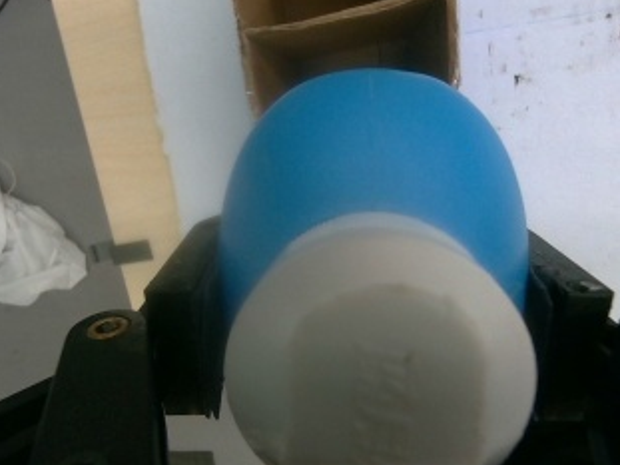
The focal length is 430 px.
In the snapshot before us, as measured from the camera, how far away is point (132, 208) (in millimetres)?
431

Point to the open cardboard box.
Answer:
(341, 30)

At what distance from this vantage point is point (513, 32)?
33.3cm

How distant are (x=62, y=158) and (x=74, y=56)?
840 mm

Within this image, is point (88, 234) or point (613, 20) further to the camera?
point (88, 234)

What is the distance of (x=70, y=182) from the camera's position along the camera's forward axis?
1137 millimetres

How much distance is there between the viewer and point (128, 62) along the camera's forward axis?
1.281 ft

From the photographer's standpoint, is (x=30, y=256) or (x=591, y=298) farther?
(x=30, y=256)

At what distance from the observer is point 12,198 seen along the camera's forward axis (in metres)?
1.16

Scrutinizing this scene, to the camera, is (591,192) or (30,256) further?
(30,256)

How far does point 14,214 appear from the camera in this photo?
1.14 meters

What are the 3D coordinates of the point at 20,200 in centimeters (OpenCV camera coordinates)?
(-77.7, -8.6, 116.5)

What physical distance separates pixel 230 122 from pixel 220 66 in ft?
0.15

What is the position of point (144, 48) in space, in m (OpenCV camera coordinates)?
(-0.147, -0.163, 0.384)

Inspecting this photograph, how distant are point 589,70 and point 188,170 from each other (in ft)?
1.13

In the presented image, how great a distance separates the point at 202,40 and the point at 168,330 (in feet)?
1.15

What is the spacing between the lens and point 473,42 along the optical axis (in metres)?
0.34

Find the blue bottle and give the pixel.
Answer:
(371,180)

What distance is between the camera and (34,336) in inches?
49.47
